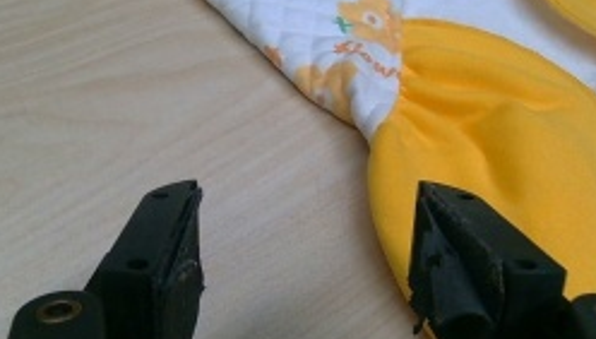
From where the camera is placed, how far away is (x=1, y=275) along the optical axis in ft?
0.409

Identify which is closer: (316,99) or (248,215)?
(248,215)

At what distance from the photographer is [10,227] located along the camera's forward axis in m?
0.133

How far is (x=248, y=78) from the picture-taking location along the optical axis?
0.583 feet

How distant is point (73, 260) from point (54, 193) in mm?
22

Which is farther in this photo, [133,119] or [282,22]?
[282,22]

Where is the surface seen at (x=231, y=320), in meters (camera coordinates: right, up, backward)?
(-0.017, -0.038, -0.128)

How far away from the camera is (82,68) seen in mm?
168

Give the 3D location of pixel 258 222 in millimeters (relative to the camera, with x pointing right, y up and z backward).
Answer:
(-11, -15, -145)

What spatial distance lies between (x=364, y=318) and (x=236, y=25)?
0.372 ft

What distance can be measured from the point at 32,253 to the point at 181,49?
0.282ft

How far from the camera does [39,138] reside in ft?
0.493

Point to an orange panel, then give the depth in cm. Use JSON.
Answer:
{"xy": [501, 135], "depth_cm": 16.6}

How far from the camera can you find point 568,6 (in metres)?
0.212

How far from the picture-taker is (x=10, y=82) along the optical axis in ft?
0.527

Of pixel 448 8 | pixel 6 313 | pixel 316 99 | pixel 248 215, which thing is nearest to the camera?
pixel 6 313

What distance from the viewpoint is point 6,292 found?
0.123 meters

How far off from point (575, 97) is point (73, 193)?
16.4 cm
